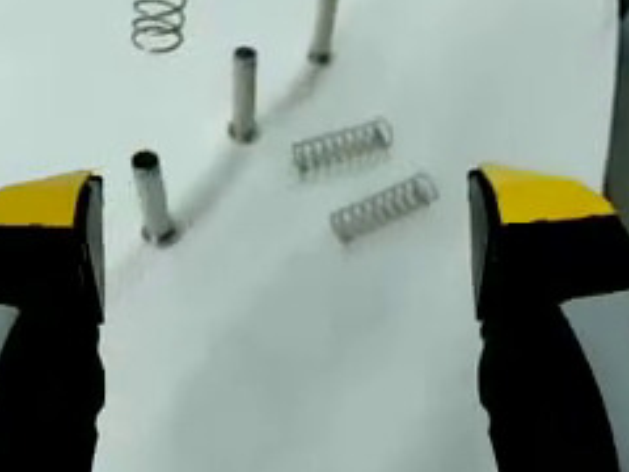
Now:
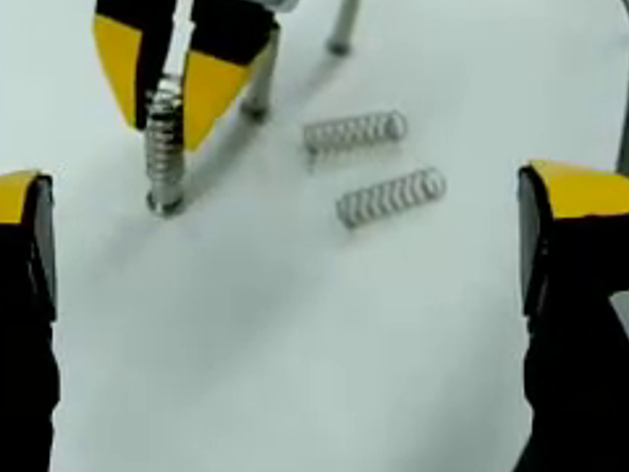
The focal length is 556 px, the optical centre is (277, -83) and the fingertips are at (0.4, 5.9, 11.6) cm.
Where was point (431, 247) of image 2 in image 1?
[426, 254]
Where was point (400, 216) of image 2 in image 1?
[394, 224]
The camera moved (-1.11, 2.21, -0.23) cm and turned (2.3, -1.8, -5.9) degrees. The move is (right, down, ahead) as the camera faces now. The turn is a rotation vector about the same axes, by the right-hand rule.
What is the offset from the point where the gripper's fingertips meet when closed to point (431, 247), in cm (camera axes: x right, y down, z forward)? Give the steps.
Match in image 1: (426, 254)
Lens distortion: too large to triangulate
Depth ≈ 21.5 cm
Right of the camera ≈ 7.0 cm
Down from the camera ≈ 15.1 cm
Offset = (right, down, depth) − fingertips = (7.0, 15.1, 21.5) − (0.4, 5.9, 11.6) = (6.6, 9.2, 9.9) cm
If I closed now, would that point be between the fingertips? no
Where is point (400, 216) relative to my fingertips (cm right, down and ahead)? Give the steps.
Match in image 1: (394, 224)
Lens distortion: too large to triangulate
Depth ≈ 23.2 cm
Right of the camera ≈ 5.8 cm
Down from the camera ≈ 14.2 cm
Offset = (right, down, depth) − fingertips = (5.8, 14.2, 23.2) − (0.4, 5.9, 11.6) = (5.4, 8.3, 11.6) cm
If I closed now, would that point be between the fingertips? no
